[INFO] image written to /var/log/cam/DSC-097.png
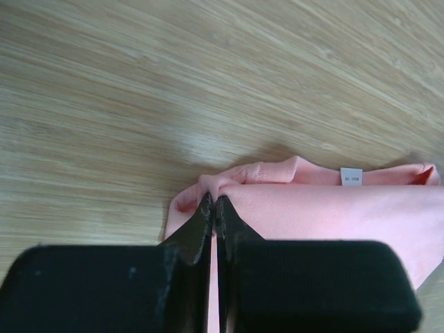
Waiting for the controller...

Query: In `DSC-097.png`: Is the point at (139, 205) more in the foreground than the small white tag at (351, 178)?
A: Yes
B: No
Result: A
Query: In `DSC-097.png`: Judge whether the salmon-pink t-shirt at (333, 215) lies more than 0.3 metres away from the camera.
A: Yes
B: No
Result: B
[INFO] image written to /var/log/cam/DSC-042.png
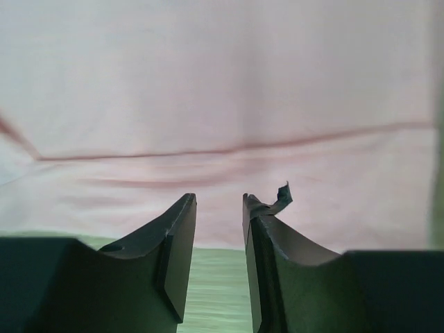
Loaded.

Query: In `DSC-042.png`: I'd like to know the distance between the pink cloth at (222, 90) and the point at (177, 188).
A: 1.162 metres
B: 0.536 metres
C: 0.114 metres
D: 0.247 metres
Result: C
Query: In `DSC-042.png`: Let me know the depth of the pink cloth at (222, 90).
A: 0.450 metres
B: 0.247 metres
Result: B
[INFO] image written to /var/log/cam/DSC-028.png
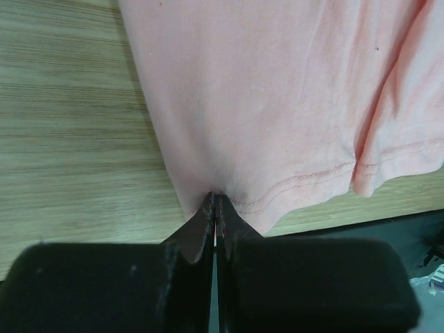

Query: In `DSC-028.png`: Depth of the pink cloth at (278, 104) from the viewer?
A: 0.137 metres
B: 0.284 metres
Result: A
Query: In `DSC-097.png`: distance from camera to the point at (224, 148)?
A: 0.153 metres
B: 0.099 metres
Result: A
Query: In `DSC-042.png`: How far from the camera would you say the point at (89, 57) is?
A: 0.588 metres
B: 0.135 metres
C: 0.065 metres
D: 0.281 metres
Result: D
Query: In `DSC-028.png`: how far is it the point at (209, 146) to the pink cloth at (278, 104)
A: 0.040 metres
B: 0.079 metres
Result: A
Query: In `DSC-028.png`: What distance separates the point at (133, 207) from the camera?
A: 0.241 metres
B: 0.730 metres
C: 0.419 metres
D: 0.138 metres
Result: D
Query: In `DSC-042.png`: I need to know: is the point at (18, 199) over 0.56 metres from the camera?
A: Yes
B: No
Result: B
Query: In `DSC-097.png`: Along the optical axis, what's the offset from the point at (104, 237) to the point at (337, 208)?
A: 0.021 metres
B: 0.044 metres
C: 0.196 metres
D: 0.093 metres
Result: B
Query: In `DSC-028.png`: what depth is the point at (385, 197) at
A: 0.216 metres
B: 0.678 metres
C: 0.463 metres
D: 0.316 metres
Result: A
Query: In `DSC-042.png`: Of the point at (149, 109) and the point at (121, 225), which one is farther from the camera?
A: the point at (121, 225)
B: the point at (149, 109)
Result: A
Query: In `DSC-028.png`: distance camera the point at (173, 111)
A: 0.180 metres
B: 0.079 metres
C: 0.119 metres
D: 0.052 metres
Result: C
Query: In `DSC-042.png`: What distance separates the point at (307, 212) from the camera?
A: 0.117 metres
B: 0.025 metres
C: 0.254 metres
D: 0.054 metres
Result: C
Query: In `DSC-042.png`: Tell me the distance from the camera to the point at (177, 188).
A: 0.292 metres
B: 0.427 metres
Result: A
